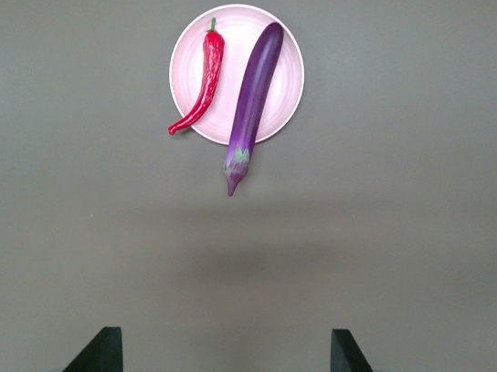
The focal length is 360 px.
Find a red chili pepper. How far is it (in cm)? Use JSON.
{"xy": [214, 43], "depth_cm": 50.6}
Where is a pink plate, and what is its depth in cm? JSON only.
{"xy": [240, 25], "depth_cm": 51.5}
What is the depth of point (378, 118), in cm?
54.1
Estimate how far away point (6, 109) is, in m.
0.561
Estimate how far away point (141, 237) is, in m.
0.598
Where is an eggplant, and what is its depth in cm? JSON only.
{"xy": [262, 61], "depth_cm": 49.2}
